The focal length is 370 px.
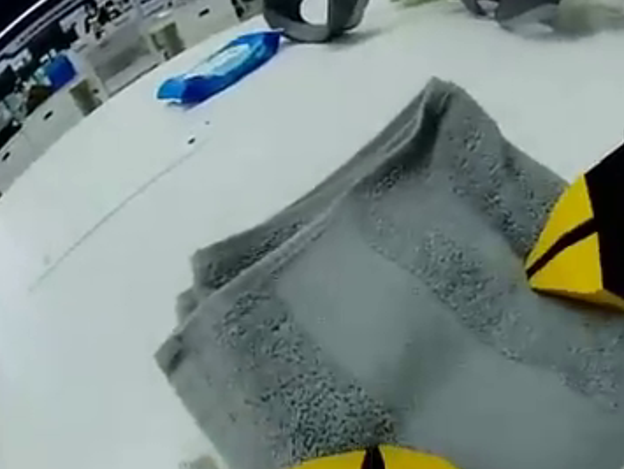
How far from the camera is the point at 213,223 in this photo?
251 millimetres

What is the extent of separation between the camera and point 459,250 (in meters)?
0.140

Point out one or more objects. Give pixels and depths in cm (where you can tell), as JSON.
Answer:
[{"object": "broad white table", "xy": [65, 362]}, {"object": "blue packet", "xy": [220, 64], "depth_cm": 46.4}, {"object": "folded grey towel", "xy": [382, 301], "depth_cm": 13.6}]

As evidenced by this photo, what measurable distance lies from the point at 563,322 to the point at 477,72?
269 millimetres

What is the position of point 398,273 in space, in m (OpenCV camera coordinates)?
(0.033, 0.015, 0.142)

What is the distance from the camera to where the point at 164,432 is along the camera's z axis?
15.5 cm

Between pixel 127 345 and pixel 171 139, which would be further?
pixel 171 139

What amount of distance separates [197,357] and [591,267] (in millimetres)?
149

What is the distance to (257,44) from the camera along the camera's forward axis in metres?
0.483

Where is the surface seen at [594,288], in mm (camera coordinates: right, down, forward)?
(87, 15, 91)

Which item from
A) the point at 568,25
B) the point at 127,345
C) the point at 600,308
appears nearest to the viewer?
the point at 600,308

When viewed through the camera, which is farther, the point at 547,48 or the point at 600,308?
the point at 547,48

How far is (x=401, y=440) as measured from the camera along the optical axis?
10.8cm

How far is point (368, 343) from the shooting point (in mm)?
128

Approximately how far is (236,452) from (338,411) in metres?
0.043

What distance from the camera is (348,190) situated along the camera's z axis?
16.7 cm

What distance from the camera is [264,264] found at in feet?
0.519

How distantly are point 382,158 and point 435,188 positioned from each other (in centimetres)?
2.8
